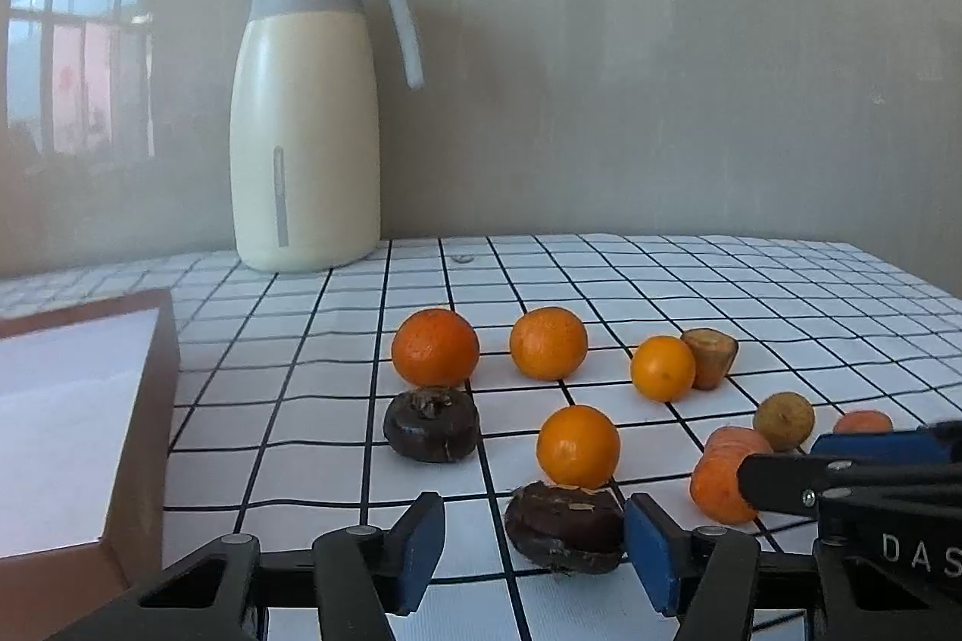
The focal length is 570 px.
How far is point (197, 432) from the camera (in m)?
0.23
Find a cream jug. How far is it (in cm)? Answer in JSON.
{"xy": [306, 112], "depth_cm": 38.7}
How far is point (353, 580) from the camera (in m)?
0.08
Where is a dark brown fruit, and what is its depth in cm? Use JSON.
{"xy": [566, 529], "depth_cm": 13.9}
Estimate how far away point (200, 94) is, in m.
0.45
